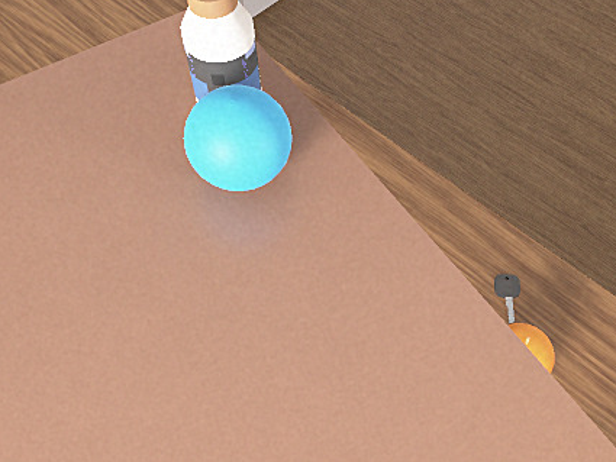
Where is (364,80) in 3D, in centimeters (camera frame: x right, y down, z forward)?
(14.7, -39.0, 197.9)

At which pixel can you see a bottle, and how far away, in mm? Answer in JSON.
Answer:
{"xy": [218, 35], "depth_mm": 479}

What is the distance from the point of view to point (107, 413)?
433mm

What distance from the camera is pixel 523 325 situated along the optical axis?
0.728m

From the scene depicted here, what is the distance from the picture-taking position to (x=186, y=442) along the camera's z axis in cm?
42.2

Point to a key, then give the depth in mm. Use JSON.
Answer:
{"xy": [508, 291], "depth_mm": 803}

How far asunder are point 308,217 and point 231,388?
0.395ft

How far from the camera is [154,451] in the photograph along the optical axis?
0.421m

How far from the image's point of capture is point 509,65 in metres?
1.993

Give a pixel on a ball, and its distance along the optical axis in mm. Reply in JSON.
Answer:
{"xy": [238, 138], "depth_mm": 460}

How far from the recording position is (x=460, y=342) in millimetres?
445

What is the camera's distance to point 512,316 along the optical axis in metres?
0.787

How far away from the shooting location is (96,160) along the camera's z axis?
53.0cm

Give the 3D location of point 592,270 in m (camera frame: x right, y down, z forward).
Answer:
(0.622, 0.087, 1.643)

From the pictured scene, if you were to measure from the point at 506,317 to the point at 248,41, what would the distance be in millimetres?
439
